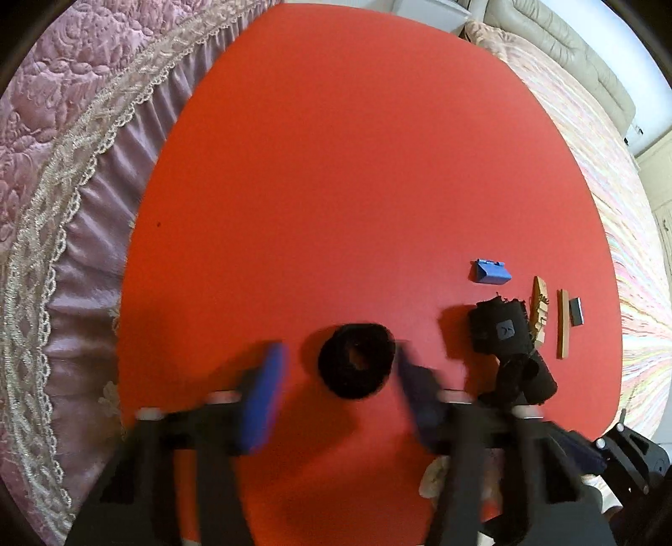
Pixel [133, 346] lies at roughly eleven centimetres from the camera.
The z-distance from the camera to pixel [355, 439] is twelve centimetres.
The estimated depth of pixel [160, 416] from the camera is six centimetres.
